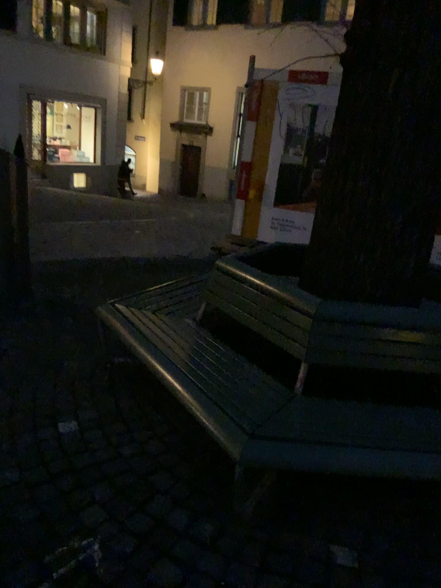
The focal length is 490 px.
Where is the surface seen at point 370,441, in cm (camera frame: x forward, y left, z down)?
(169, -52, 53)

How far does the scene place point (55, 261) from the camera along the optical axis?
4.75 meters

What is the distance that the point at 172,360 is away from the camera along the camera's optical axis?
6.85 ft

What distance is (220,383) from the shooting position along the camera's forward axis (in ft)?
6.51

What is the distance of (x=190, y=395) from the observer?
6.10 feet

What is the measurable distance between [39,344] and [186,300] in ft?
3.16

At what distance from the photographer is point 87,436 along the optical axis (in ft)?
7.06

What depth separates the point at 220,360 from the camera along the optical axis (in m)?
2.21

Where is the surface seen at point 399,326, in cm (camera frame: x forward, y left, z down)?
(201, -74, 16)

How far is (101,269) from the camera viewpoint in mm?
4766

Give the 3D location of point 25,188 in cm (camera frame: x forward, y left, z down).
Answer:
(355, 141, -72)

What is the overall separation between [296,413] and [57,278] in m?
3.10

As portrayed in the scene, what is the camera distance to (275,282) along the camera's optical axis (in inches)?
94.3

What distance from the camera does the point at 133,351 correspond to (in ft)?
7.43
